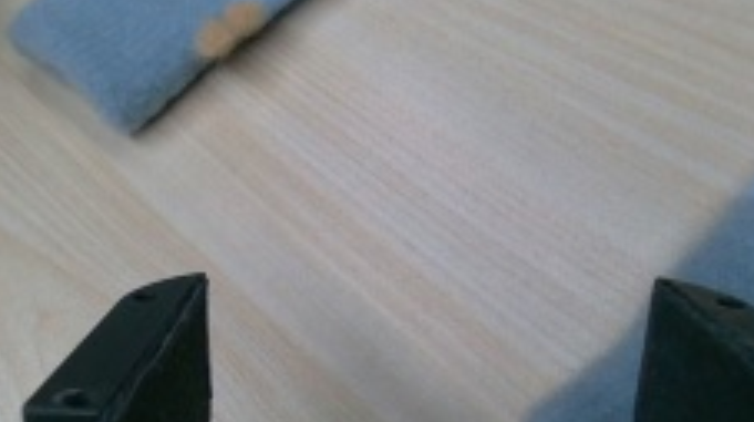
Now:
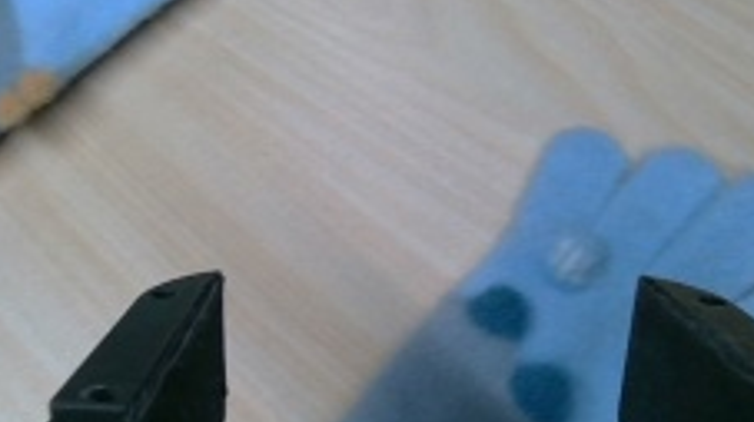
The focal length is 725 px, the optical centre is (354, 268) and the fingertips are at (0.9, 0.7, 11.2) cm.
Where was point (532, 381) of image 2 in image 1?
out of view
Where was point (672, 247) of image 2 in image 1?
out of view
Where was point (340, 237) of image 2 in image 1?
[587, 153]
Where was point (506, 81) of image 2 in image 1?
out of view
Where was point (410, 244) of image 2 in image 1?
[670, 156]
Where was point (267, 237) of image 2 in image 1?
[500, 158]
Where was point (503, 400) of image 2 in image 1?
out of view
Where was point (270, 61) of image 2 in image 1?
out of view
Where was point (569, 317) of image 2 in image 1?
out of view
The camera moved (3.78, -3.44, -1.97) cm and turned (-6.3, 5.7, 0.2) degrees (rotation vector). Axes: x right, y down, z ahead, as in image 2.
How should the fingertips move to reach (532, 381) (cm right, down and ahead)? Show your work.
Match in image 1: out of view, so can't triangulate
Estimated depth ~ 15.0 cm
Right of the camera = (x - centre x) * depth / focal length = (532 - 354) * 15.0 / 725 = 3.7 cm
Down from the camera = (y - centre y) * depth / focal length = (381 - 268) * 15.0 / 725 = 2.3 cm
From the fingertips = (right, down, depth) - fingertips = (3.7, 2.3, 15.0) - (0.9, 0.7, 11.2) = (2.8, 1.6, 3.8) cm
Between the fingers? no
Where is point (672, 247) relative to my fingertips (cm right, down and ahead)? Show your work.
Match in image 1: out of view, so can't triangulate
Estimated depth ~ 15.7 cm
Right of the camera = (x - centre x) * depth / focal length = (672 - 354) * 15.7 / 725 = 6.9 cm
Down from the camera = (y - centre y) * depth / focal length = (247 - 268) * 15.7 / 725 = -0.5 cm
From the fingertips = (right, down, depth) - fingertips = (6.9, -0.5, 15.7) - (0.9, 0.7, 11.2) = (6.0, -1.2, 4.5) cm
Between the fingers? no
